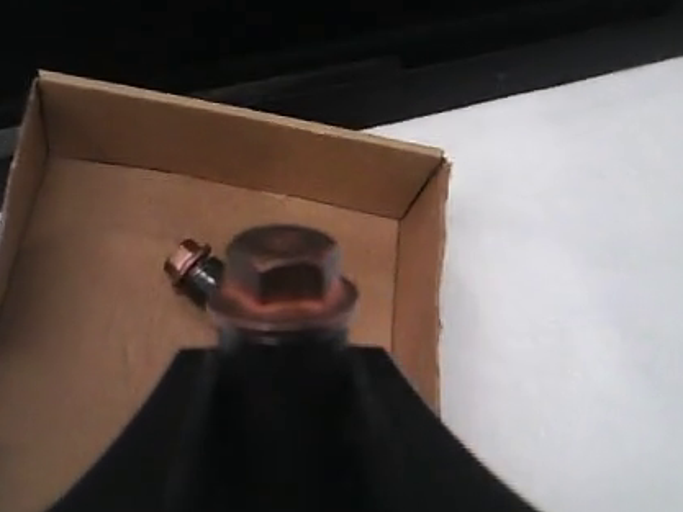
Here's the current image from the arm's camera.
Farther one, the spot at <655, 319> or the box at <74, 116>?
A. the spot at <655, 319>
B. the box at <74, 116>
A
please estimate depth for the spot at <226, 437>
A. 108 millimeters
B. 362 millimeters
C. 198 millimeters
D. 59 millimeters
A
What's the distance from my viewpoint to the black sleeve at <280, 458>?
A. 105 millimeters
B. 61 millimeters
A
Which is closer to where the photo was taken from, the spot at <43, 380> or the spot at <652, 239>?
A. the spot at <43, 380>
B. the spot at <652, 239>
A
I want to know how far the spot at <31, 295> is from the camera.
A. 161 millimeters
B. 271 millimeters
B
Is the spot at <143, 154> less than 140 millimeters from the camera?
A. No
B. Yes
A
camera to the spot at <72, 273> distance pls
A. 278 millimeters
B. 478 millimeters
A
